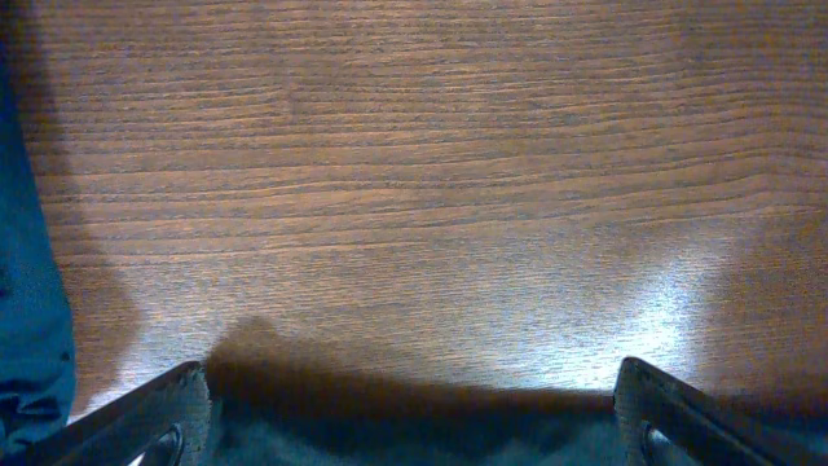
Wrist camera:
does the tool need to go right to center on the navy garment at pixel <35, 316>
no

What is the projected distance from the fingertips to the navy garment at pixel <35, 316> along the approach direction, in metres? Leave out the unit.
0.047

